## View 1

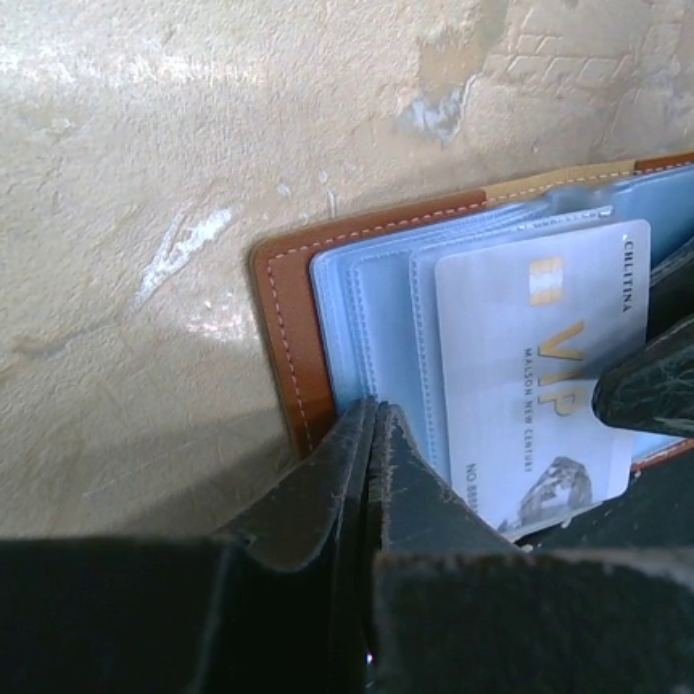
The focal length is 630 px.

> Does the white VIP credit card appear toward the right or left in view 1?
right
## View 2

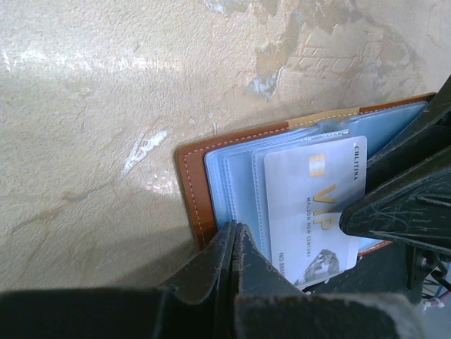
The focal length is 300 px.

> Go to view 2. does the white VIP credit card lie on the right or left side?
right
